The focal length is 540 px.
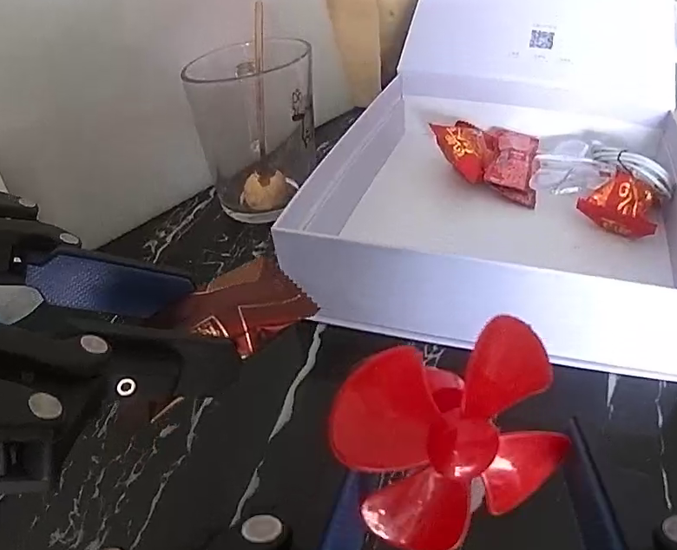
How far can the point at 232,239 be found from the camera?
360mm

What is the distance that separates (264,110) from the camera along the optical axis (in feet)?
1.01

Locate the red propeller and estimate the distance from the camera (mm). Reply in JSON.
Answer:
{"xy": [450, 437], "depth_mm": 96}

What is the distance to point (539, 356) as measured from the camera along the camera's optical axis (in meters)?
0.10

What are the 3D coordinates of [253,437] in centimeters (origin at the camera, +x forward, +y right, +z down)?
(24.2, -4.3, 7.5)

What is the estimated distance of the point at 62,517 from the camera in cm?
21.8

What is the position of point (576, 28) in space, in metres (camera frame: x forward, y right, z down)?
(0.368, 0.182, -0.204)

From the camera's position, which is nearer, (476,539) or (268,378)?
(476,539)

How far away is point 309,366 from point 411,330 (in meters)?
0.06

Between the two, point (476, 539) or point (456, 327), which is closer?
point (476, 539)

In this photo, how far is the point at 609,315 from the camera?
0.22m

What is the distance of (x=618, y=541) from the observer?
2.61 inches

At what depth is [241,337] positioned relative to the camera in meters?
0.15

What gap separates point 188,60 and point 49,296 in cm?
27.4

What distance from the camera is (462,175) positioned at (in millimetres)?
379

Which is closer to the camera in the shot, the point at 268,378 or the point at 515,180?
the point at 268,378

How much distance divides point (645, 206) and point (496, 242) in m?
0.10

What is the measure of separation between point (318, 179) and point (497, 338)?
220mm
